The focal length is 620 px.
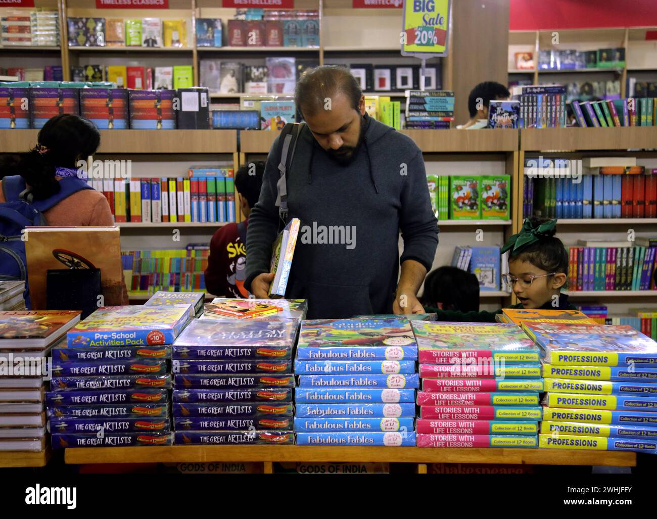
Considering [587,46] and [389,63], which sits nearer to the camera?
[389,63]

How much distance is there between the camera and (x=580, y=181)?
411 cm

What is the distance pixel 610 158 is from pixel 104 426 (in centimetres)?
379

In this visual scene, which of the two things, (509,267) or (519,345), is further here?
(509,267)

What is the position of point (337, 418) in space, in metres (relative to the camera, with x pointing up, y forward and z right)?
(-0.33, 1.27, 0.02)

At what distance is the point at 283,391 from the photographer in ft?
4.12

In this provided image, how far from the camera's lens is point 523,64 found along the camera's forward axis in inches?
317

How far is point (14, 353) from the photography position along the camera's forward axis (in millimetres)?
1258

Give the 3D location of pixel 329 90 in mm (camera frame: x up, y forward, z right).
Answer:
(502, 1824, 4)

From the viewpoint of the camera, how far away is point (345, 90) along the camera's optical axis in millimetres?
1856

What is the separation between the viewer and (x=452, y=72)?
6.09 metres

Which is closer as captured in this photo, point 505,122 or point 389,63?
point 505,122

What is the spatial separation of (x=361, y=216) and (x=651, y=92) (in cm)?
735

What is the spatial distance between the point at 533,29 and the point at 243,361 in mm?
8146

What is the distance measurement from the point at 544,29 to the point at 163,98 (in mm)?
6151

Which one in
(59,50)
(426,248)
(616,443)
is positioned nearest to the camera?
(616,443)

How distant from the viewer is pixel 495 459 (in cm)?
126

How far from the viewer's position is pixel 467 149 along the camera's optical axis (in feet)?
12.6

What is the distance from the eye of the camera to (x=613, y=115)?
426cm

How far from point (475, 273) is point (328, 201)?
2.22m

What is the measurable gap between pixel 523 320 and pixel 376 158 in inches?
32.3

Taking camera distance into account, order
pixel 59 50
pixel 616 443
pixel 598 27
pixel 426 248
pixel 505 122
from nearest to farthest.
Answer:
pixel 616 443 < pixel 426 248 < pixel 505 122 < pixel 59 50 < pixel 598 27

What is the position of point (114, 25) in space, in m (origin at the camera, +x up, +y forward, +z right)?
(2.51, 6.61, -2.29)
